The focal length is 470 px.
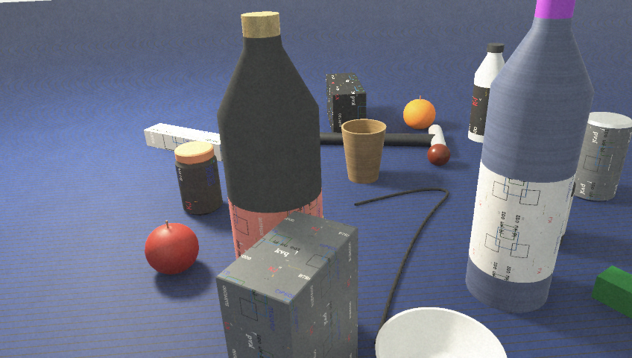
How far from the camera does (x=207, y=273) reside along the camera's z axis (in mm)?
580

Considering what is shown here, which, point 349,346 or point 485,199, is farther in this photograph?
point 485,199

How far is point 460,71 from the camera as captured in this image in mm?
1452

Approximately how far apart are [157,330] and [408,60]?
4.408 ft

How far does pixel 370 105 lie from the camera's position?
46.10 inches

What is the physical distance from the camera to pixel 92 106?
1255 mm

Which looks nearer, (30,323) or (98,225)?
(30,323)

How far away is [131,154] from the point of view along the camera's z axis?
941mm

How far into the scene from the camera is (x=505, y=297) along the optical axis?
1.619 ft

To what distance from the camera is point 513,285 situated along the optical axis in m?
0.484

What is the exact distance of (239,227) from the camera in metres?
0.420

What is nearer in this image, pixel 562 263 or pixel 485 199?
pixel 485 199

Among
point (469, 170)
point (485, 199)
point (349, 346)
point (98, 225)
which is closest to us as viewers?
point (349, 346)

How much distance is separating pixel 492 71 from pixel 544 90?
503 millimetres

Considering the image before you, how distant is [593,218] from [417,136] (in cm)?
34.3

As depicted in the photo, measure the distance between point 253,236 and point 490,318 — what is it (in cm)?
27.0

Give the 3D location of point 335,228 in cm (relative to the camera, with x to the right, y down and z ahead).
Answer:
(1.5, 3.9, 36.4)

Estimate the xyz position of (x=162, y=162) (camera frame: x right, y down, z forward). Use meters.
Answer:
(-0.294, -0.031, 0.894)

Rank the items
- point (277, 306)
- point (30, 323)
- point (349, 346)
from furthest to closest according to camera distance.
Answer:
point (30, 323) → point (349, 346) → point (277, 306)

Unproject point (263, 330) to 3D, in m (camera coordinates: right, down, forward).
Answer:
(-0.035, 0.101, 0.313)

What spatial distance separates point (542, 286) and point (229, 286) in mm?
347

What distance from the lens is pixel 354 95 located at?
932 millimetres

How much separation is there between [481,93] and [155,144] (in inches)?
25.85
